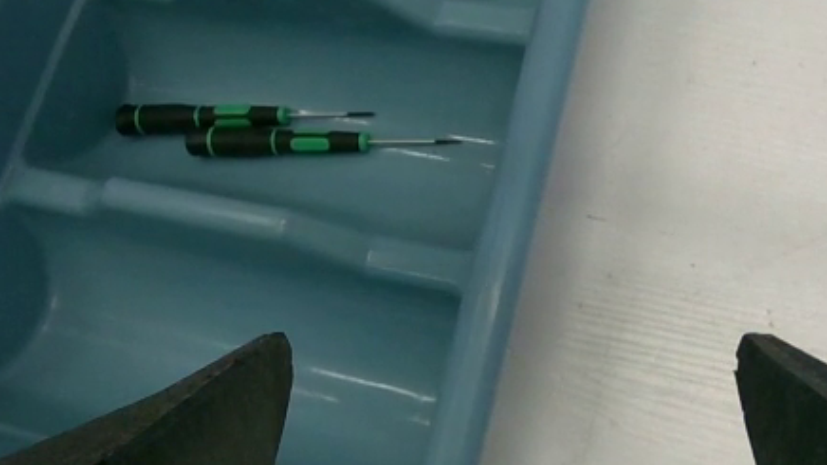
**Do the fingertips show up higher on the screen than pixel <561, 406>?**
Yes.

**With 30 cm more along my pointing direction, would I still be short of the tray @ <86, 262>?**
no

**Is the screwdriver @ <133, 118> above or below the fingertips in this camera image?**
The screwdriver @ <133, 118> appears above the fingertips in the camera image.

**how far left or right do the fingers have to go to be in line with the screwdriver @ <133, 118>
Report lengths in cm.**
20.6 cm left to line up with the screwdriver @ <133, 118>.

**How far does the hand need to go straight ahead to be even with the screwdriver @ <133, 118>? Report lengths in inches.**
9.3 in more.

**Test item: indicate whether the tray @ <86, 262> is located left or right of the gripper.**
Left, no doubt.

